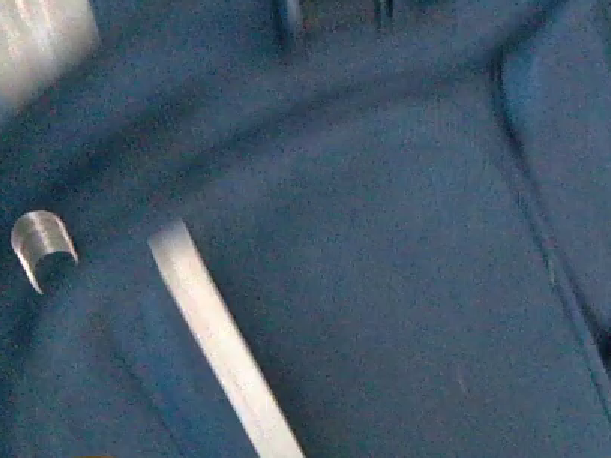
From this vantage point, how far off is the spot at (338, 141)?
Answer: 17.1 centimeters.
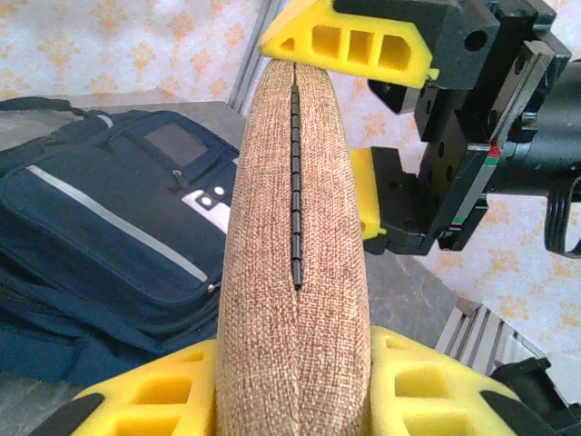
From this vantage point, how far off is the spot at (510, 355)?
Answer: 61.4 centimeters.
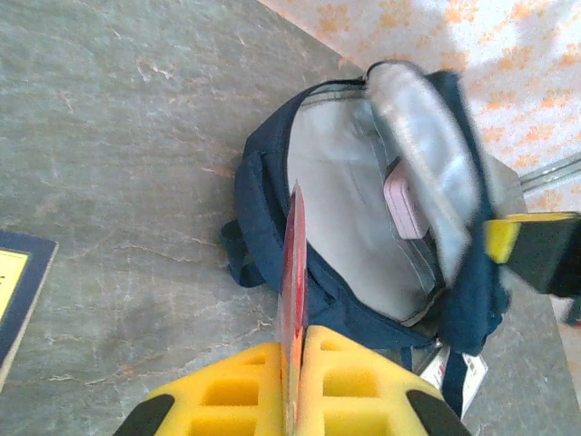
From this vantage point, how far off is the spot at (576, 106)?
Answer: 66.8 centimeters.
